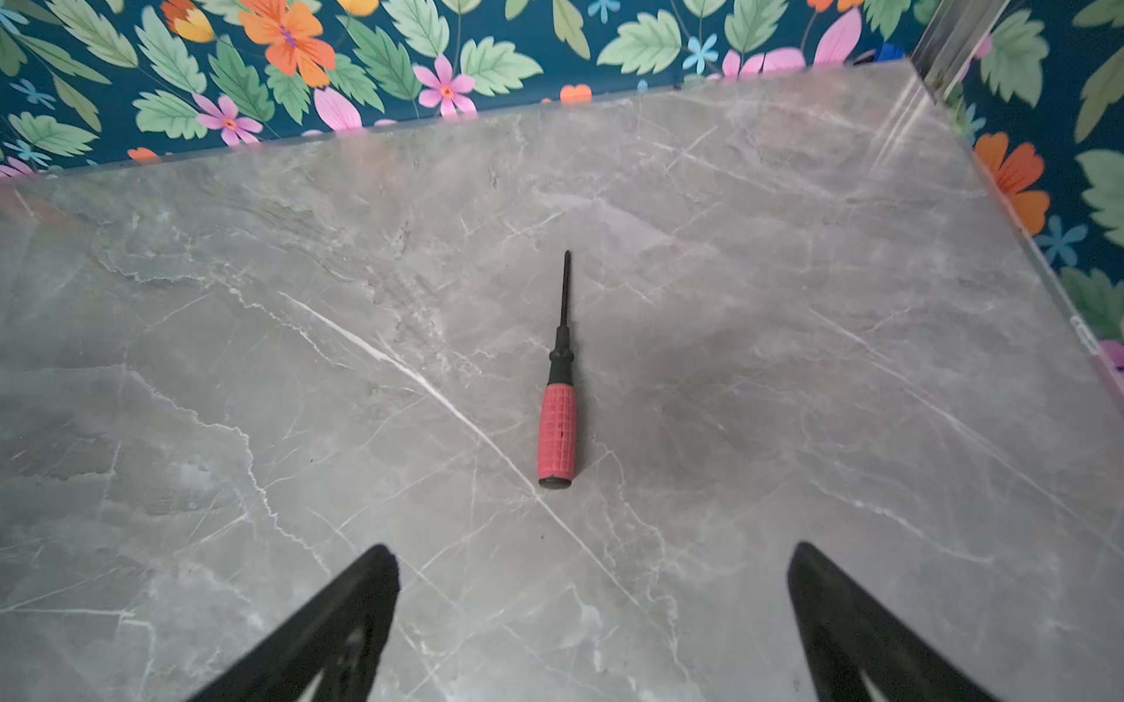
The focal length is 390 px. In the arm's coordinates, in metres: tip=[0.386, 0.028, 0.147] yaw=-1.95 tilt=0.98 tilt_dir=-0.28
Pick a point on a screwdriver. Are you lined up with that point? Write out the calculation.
Screwdriver: at (558, 395)
Spot straight below the gripper: (617, 568)
Gap right in the picture ≈ -0.030 m
Gap up in the picture ≈ 0.084 m
Picture right, in the arm's axes = (cos(yaw), sin(yaw)) = (cos(-1.95), sin(-1.95)) = (-0.370, -0.929)
Picture up, in the arm's axes = (-sin(yaw), cos(yaw)) = (0.929, -0.370)
Move = gap right * picture right + gap up * picture up = -0.030 * (-0.370, -0.929) + 0.084 * (0.929, -0.370) = (0.089, -0.003) m
Target = tip + move = (0.386, 0.028) + (0.089, -0.003) = (0.475, 0.025) m
Length of the move = sqrt(0.089^2 + (-0.003)^2) = 0.089 m
Lined up (within 0.02 m)? 0.089 >= 0.02, so no
